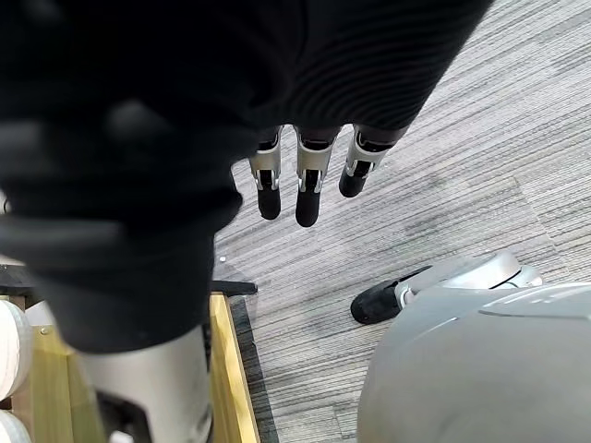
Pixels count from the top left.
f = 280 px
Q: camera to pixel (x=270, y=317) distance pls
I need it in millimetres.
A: Approximately 627 millimetres
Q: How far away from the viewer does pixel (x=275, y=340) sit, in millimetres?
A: Approximately 613 millimetres
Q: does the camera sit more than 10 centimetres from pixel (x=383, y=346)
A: Yes
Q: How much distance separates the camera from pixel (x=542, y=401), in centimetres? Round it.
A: Approximately 7 centimetres
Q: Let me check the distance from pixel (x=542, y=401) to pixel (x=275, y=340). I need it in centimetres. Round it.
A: Approximately 59 centimetres
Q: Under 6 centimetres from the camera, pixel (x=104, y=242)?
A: Yes
